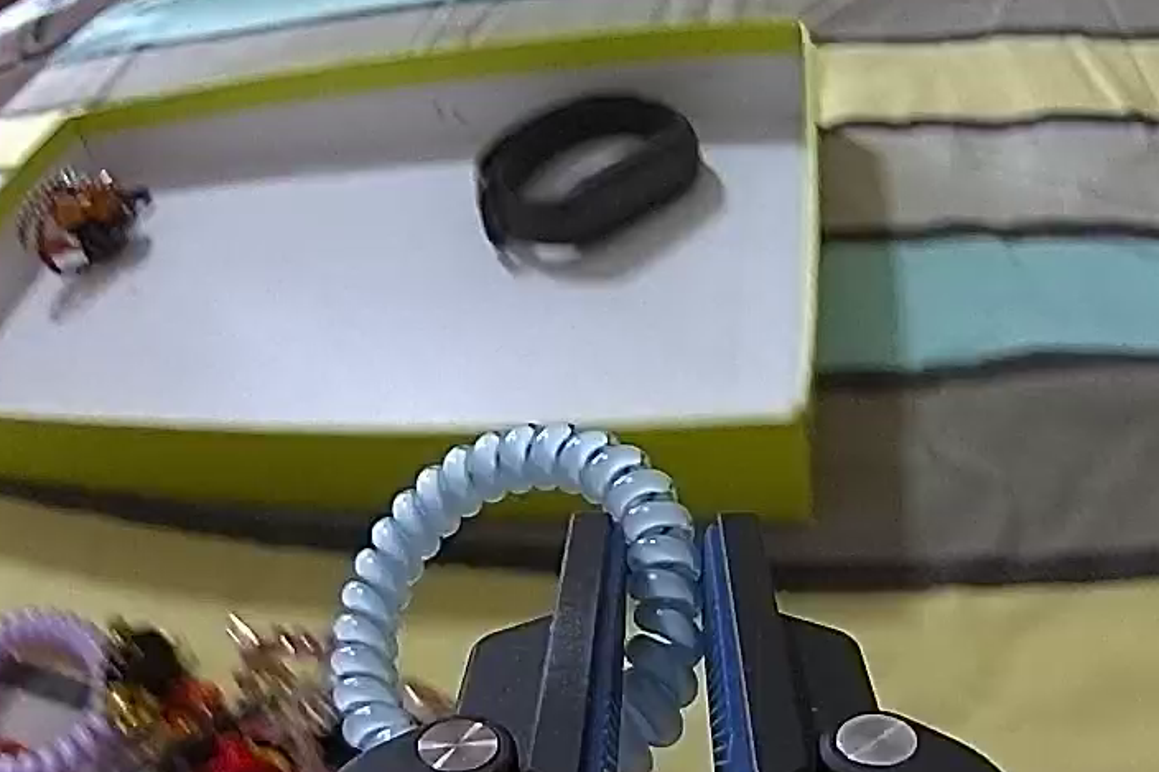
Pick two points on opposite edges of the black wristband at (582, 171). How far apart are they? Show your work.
Actual size ≈ 6.4 cm
Endpoints: (480, 223), (687, 120)
Apparent size = √((687 - 480)² + (223 - 120)²) = 231 px
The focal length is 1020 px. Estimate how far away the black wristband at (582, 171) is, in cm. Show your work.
Distance = focal length × actual size / apparent size = 1020 × 6.4 / 231 = 28.3 cm
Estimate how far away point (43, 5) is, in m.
0.657
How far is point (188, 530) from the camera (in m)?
0.224
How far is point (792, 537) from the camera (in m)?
0.200
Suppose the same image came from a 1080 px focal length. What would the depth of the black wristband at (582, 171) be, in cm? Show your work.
Distance = focal length × actual size / apparent size = 1080 × 6.4 / 231 = 29.9 cm
